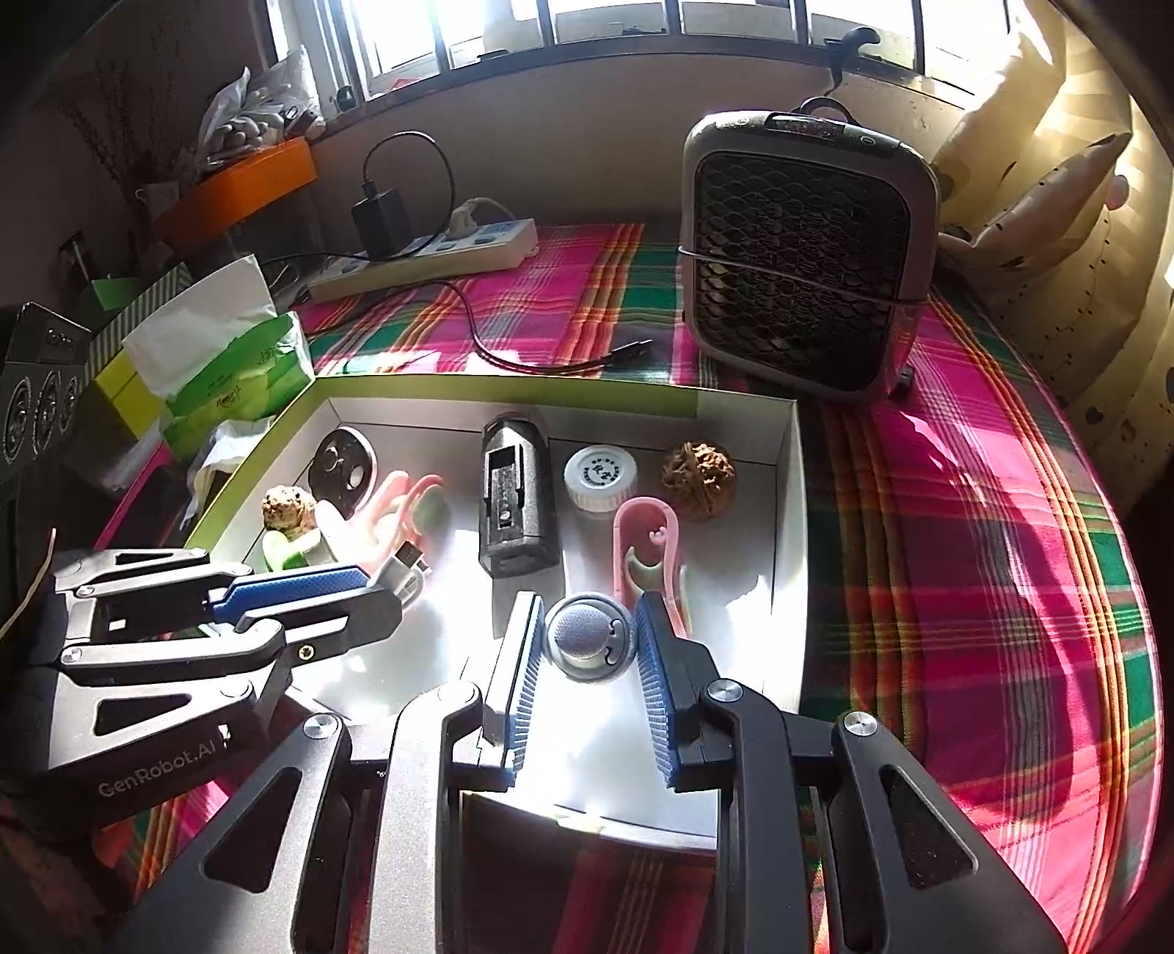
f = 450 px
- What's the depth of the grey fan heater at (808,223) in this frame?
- 13.9 cm
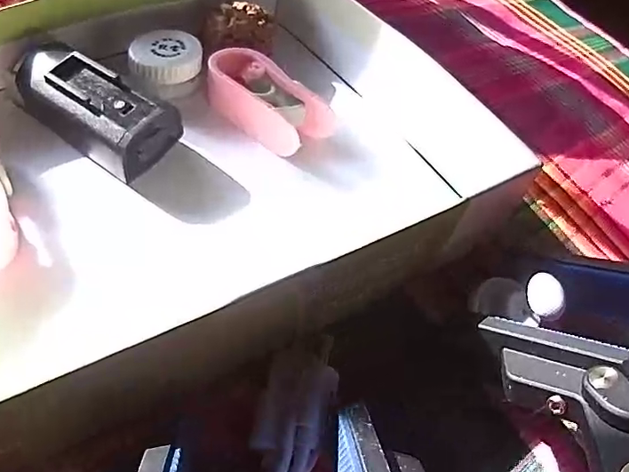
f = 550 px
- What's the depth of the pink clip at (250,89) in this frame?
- 18.6 cm
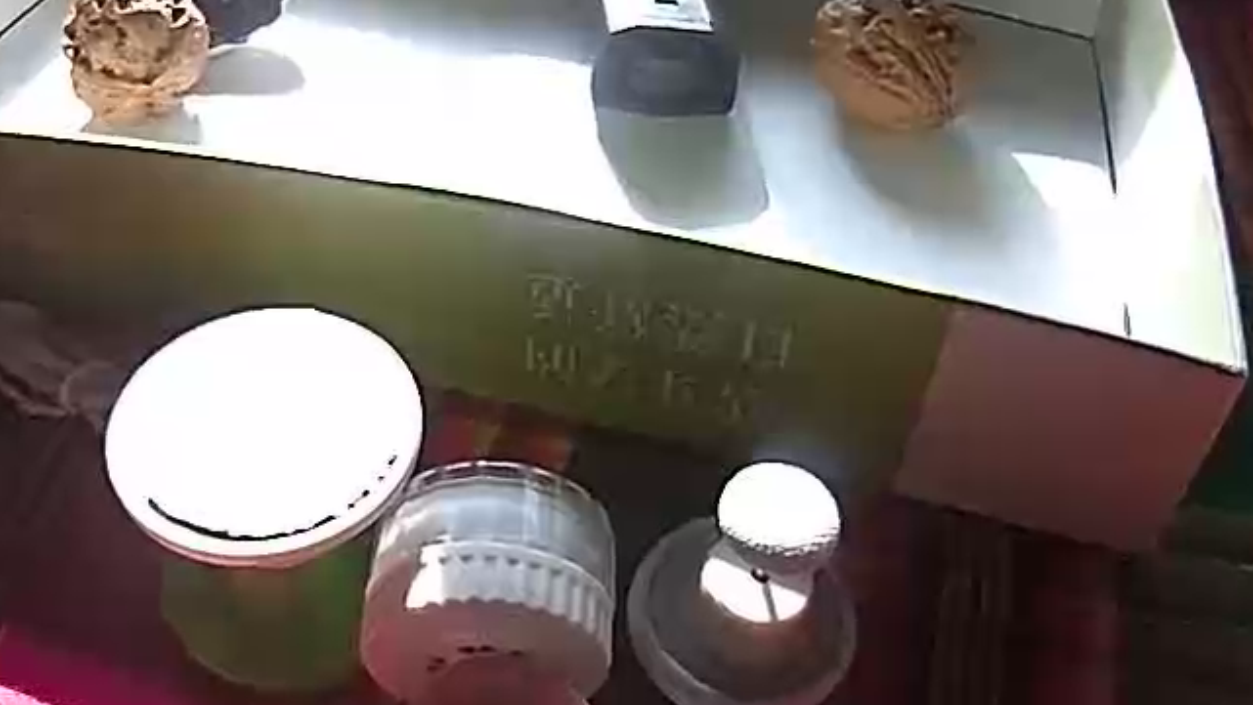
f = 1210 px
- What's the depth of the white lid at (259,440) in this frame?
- 12.4 cm
